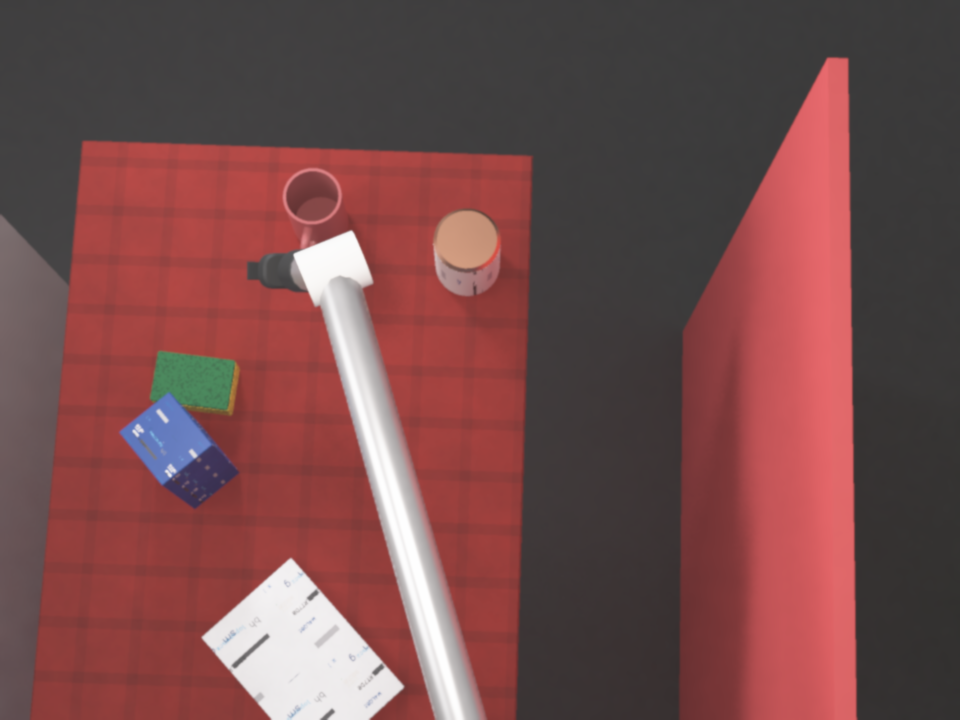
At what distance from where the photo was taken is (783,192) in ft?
6.199

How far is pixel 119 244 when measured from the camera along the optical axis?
1.924 meters

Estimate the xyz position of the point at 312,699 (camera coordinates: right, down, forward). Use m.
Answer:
(-0.183, 0.371, 1.797)

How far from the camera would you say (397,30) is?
2955mm

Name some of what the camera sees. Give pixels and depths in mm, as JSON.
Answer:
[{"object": "can", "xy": [467, 251], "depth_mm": 1808}, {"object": "sponge", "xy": [196, 382], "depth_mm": 1850}]

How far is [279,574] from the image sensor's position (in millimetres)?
1826

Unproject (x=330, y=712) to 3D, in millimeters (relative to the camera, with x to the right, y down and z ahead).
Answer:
(-163, 384, 1794)

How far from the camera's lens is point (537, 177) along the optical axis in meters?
2.897

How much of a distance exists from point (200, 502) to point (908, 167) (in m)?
1.581

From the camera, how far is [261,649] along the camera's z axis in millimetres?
1809

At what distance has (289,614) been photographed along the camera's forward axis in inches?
71.52

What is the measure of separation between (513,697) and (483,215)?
533mm

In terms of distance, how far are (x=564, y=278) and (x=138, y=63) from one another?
0.855 meters

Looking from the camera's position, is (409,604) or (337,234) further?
(337,234)

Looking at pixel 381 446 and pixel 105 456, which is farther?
pixel 105 456

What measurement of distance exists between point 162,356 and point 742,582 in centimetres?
78.4

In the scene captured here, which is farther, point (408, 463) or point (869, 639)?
point (869, 639)

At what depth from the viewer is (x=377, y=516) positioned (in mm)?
1857
